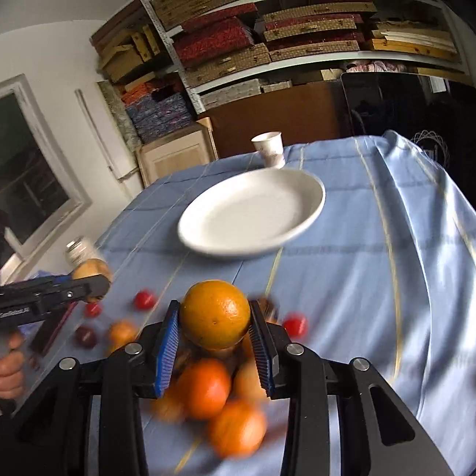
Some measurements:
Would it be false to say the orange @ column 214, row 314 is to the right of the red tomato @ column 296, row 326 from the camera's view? Yes.
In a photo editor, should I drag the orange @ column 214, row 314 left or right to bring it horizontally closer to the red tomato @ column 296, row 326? Right.
